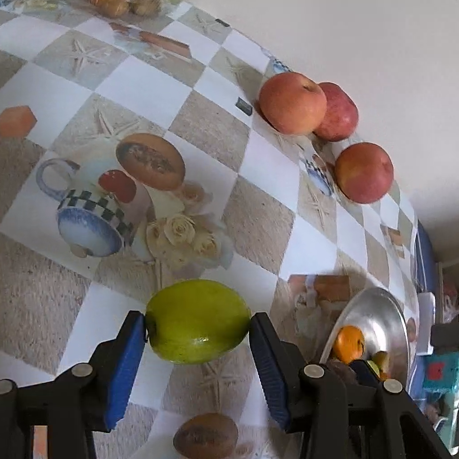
Wider than 10 cm? I mean the green fruit seen at x=198, y=321.

Nope

